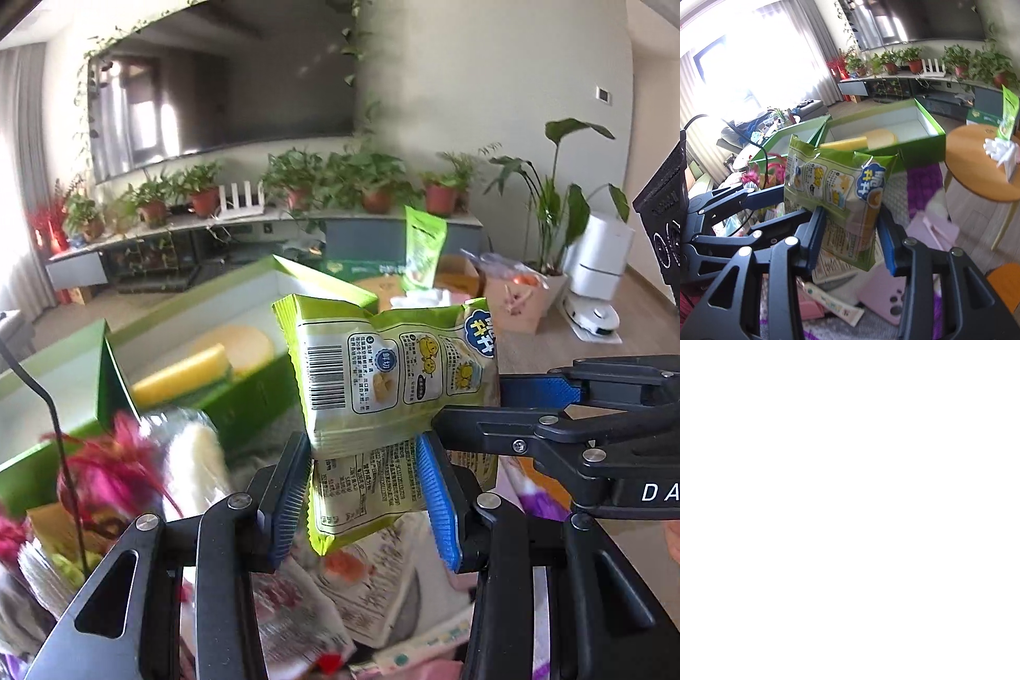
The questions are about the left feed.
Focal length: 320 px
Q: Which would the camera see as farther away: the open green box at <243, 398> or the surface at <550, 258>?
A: I'd go with the surface at <550, 258>.
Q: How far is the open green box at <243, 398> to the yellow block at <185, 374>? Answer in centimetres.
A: It's about 6.0 centimetres.
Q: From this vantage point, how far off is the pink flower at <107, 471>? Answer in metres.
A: About 0.153 metres from the camera.
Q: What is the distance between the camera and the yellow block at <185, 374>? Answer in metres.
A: 0.269 metres from the camera.
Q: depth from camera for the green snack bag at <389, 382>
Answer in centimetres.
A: Looks like 11.3 centimetres.
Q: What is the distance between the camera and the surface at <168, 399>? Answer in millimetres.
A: The camera is 266 millimetres from the surface at <168, 399>.
